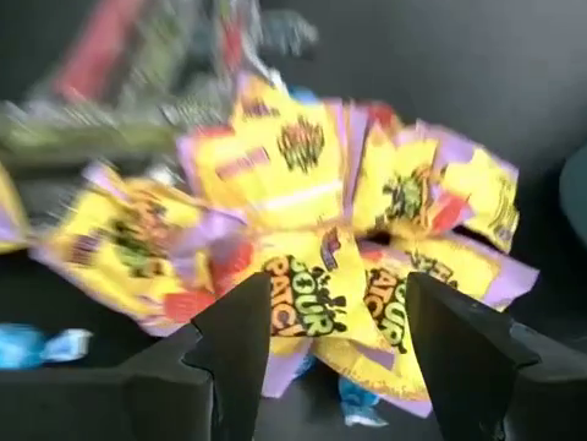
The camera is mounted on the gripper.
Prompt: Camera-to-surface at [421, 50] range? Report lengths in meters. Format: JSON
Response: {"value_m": 0.293}

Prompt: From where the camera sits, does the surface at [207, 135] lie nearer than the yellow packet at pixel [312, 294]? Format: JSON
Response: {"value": false}

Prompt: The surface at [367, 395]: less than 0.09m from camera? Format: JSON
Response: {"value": false}

